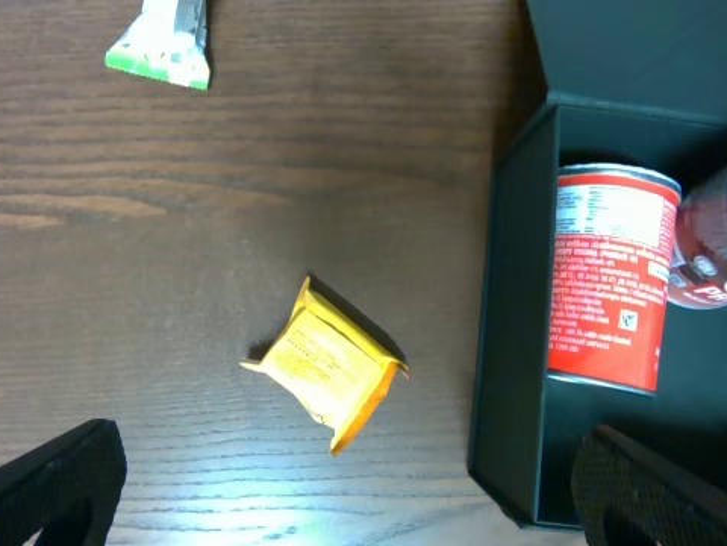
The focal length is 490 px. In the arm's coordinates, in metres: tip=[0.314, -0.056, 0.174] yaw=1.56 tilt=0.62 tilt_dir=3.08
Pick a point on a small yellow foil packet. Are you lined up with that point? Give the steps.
Small yellow foil packet: at (323, 361)
Going straight down, the gripper lands at: (332, 389)
Offset right in the picture: about -0.004 m
Offset up in the picture: about 0.014 m
Picture right, in the arm's axes = (cos(yaw), sin(yaw)) = (cos(1.56), sin(1.56)) = (0.011, 1.000)
Picture up, in the arm's axes = (-sin(yaw), cos(yaw)) = (-1.000, 0.011)
Move = offset right * picture right + offset up * picture up = -0.004 * (0.011, 1.000) + 0.014 * (-1.000, 0.011) = (-0.014, -0.004) m
Goal = tip + move = (0.314, -0.056) + (-0.014, -0.004) = (0.300, -0.060) m
Length of the move = sqrt((-0.014)^2 + (-0.004)^2) = 0.015 m
Lined up (within 0.02 m)? 0.015 < 0.02, so yes
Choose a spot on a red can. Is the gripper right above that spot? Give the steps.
Red can: at (617, 197)
Going straight down, the gripper lands at: (332, 389)
Offset right in the picture: about 0.130 m
Offset up in the picture: about 0.089 m
Picture right, in the arm's axes = (cos(yaw), sin(yaw)) = (cos(1.56), sin(1.56)) = (0.011, 1.000)
Picture up, in the arm's axes = (-sin(yaw), cos(yaw)) = (-1.000, 0.011)
Move = offset right * picture right + offset up * picture up = 0.130 * (0.011, 1.000) + 0.089 * (-1.000, 0.011) = (-0.088, 0.131) m
Goal = tip + move = (0.314, -0.056) + (-0.088, 0.131) = (0.226, 0.075) m
Length of the move = sqrt((-0.088)^2 + 0.131^2) = 0.158 m
Lined up (within 0.02 m)? 0.158 >= 0.02, so no
